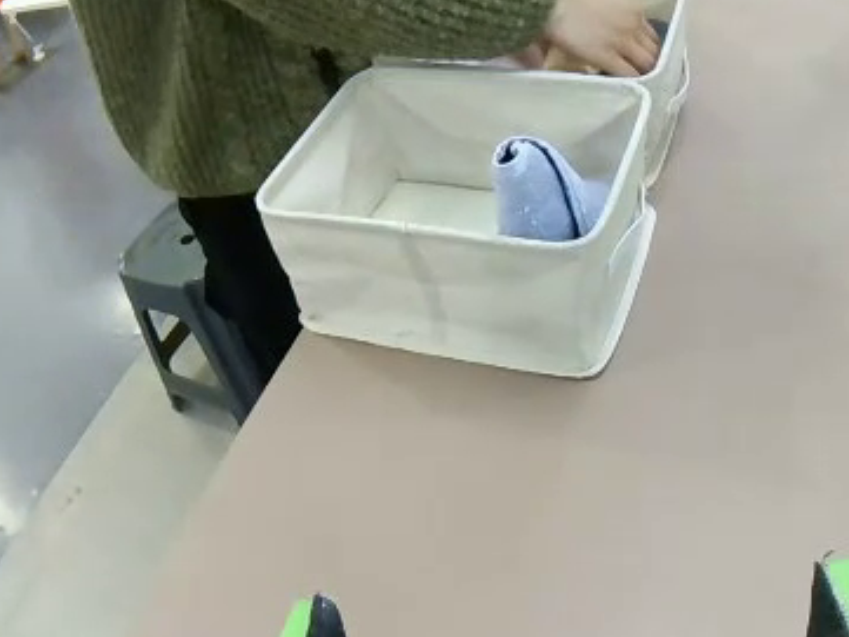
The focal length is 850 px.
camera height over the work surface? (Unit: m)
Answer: around 0.522 meters
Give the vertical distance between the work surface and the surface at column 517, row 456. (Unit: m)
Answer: around 0.000 meters
